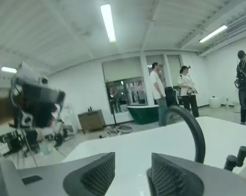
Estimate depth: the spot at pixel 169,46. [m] Its depth is about 3.05 m.
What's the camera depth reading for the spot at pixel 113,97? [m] 3.44 m.
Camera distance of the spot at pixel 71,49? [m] Somewhere near 2.56 m.
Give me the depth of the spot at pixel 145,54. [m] It's 3.33 m away.
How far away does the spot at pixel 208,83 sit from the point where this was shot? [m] Approximately 3.03 m.
